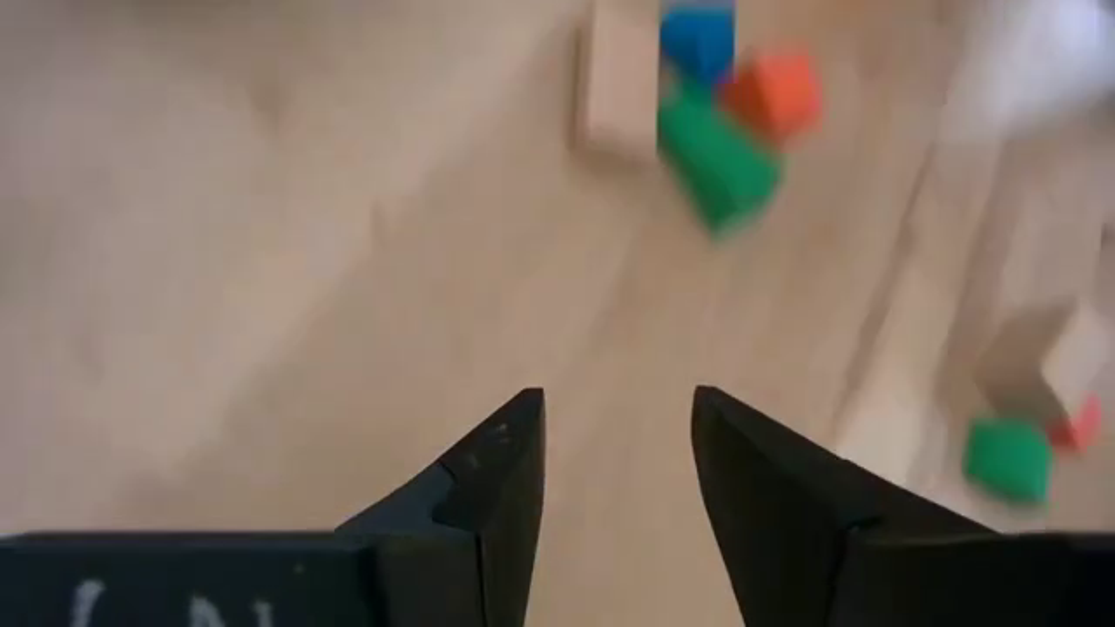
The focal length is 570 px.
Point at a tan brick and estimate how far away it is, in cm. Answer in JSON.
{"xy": [619, 96], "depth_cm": 20.5}
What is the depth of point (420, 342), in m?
0.17
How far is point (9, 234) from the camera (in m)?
0.14
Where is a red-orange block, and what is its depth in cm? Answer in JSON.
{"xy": [777, 91], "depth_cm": 21.7}
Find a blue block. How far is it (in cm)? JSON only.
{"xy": [697, 35], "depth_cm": 22.6}
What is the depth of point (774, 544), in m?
0.07
